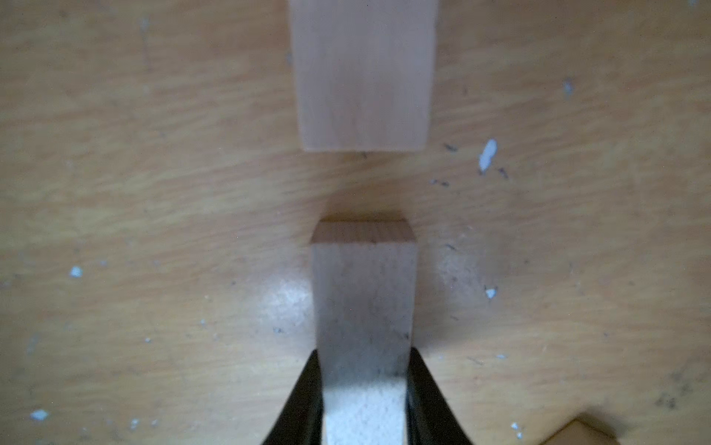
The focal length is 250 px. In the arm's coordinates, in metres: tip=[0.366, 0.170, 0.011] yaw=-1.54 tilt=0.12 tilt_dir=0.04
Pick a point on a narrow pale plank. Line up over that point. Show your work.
Narrow pale plank: at (371, 297)
Going straight down, the gripper lands at: (360, 362)
Gap right in the picture ≈ 0.002 m
Gap up in the picture ≈ 0.038 m
Picture right, in the arm's axes = (cos(yaw), sin(yaw)) = (cos(-1.54), sin(-1.54)) = (0.031, -1.000)
Picture up, in the arm's axes = (-sin(yaw), cos(yaw)) = (1.000, 0.031)
Move = gap right × picture right + gap up × picture up = 0.002 × (0.031, -1.000) + 0.038 × (1.000, 0.031) = (0.038, -0.001) m
Target = tip + move = (0.366, 0.170) + (0.038, -0.001) = (0.404, 0.169) m
Distance to move = √(0.038² + (-0.001)²) = 0.038 m
Already lined up (within 0.02 m)? 0.038 ≥ 0.02, so no
